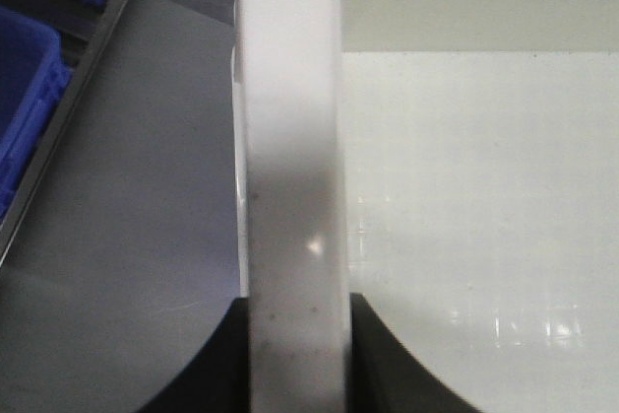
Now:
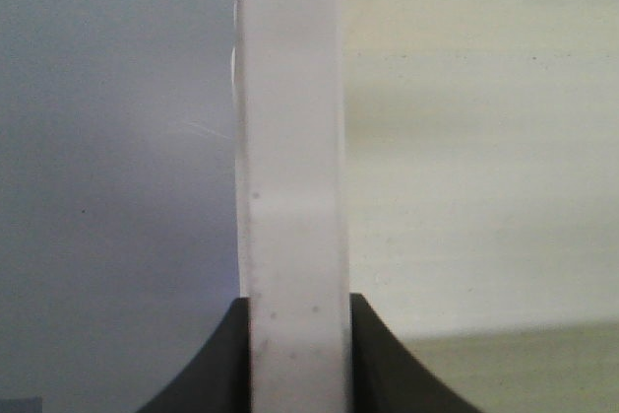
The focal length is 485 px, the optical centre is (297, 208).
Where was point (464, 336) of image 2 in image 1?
[465, 336]
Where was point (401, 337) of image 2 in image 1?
[401, 337]
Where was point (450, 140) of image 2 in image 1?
[450, 139]
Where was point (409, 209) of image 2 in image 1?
[410, 209]
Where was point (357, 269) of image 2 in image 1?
[357, 269]
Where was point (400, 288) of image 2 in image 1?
[400, 288]
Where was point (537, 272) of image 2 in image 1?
[538, 272]
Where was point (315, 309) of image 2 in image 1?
[314, 310]
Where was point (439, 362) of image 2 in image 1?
[439, 362]
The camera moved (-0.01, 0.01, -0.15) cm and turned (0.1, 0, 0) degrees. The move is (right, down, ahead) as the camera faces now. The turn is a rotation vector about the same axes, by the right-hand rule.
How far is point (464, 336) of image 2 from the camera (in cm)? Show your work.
Match in image 1: (465, 336)
Lens distortion: small
Corrected for the turn = (465, 336) rotated by (-0.1, 0, 0) degrees = (465, 337)
Disparity in x = 465 − 464 = 1 px, too small to triangulate
Depth by eye ≈ 29.8 cm
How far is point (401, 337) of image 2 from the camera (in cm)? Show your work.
Match in image 1: (401, 337)
Lens distortion: small
Corrected for the turn = (401, 337) rotated by (-0.1, 0, 0) degrees = (401, 338)
Disparity in y = 338 − 337 = 1 px, too small to triangulate
Depth by eye ≈ 29.6 cm
